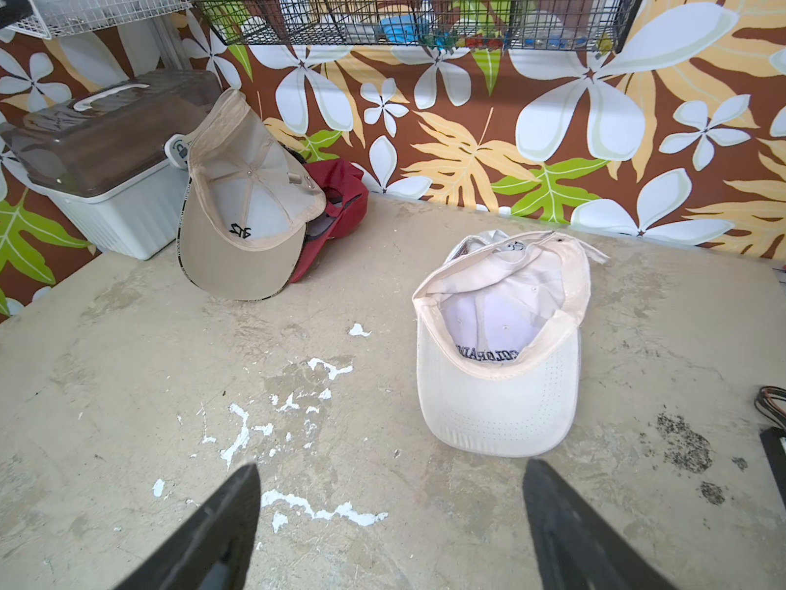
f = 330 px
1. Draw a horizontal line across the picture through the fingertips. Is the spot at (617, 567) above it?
no
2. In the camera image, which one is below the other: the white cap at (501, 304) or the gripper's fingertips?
the gripper's fingertips
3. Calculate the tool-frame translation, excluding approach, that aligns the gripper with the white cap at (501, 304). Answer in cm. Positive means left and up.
-15, -13
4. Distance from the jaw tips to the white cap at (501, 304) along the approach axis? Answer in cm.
34
